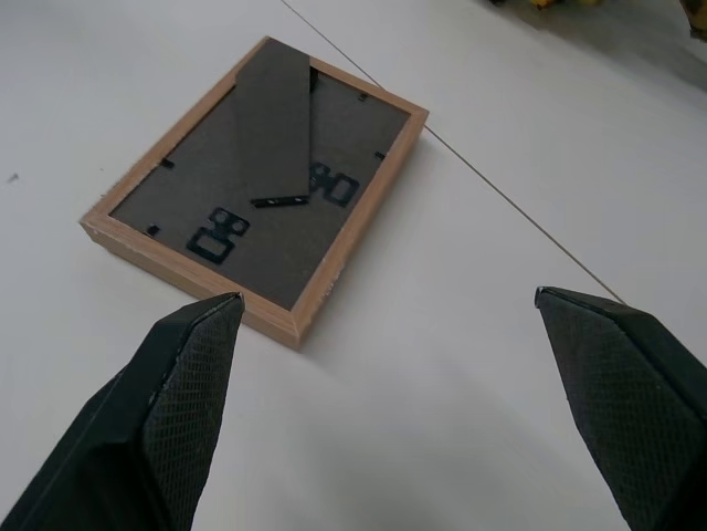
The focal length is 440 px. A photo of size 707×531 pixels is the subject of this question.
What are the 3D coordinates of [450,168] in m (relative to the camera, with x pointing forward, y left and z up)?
(0.282, -0.066, 0.062)

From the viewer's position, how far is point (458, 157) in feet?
0.942

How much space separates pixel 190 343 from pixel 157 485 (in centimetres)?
2.1

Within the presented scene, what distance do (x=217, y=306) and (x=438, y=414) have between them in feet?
0.479

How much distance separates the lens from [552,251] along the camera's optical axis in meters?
0.261

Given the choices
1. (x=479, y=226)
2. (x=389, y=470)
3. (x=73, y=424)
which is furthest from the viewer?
(x=479, y=226)

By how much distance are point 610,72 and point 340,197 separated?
0.289 metres

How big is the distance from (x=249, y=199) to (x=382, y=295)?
0.277ft

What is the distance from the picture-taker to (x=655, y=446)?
6.3cm

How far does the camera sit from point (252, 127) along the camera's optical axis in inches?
9.39

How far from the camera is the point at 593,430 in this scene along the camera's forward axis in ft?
0.263

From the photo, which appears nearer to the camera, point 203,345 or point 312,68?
point 203,345

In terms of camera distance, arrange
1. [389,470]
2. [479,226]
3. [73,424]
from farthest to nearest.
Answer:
[479,226]
[389,470]
[73,424]

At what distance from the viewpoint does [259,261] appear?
0.663ft

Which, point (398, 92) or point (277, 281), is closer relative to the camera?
point (277, 281)

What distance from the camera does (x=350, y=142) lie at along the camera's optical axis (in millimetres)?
246

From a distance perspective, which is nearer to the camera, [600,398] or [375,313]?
[600,398]

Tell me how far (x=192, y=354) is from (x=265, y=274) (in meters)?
0.129

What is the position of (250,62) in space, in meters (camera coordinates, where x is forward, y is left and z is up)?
(0.262, 0.059, 0.122)

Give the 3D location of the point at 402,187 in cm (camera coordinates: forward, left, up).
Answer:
(27.0, -3.4, 4.8)

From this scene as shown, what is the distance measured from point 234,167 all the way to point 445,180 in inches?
5.15

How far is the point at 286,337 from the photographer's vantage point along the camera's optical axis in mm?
199

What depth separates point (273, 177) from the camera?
22.4cm
